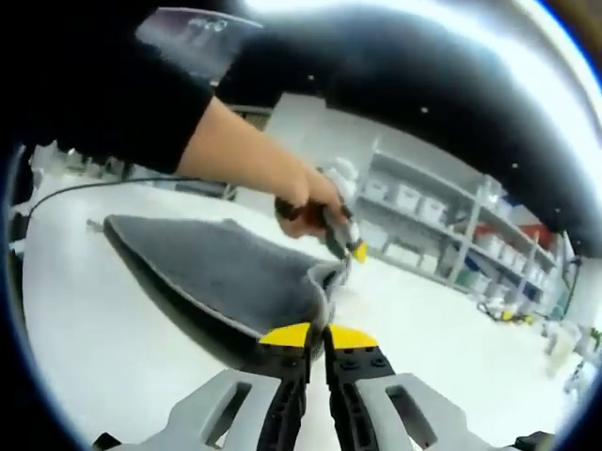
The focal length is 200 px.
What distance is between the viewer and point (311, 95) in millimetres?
2597

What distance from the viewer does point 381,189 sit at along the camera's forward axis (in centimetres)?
221.2

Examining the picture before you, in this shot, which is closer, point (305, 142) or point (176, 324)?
point (176, 324)

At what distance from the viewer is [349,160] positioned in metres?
2.719

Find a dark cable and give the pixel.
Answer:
(103,184)

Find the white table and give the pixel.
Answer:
[85, 357]

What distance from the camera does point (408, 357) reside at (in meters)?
0.182

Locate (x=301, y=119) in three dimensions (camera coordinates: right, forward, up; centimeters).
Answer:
(-19.1, 265.9, 173.5)

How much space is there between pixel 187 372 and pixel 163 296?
86 mm

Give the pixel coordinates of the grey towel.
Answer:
(216, 274)

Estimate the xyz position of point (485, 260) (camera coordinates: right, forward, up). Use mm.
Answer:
(2799, 2351, -425)

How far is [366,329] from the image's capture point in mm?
231

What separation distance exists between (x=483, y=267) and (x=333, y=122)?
3.370 meters

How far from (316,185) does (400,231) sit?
2619mm

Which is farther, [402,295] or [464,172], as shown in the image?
[464,172]

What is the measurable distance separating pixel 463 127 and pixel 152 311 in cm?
309.0

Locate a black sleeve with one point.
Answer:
[103,103]

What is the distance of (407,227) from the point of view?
2.598m

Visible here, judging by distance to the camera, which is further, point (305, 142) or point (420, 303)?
point (305, 142)

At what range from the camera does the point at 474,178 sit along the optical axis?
7.749 ft

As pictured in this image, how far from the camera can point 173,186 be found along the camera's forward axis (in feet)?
5.813
